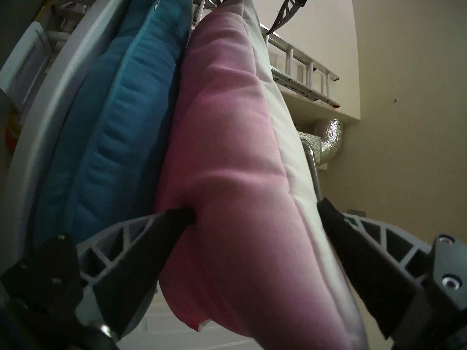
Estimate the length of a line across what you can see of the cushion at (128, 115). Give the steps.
Real span ≈ 8.1 cm
Opposite edges: (73, 103), (169, 124)
Apparent span = √((169 − 73)² + (124 − 103)²) = 98 px
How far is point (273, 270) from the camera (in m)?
0.074
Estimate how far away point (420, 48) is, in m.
1.851
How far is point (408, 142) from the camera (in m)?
1.943
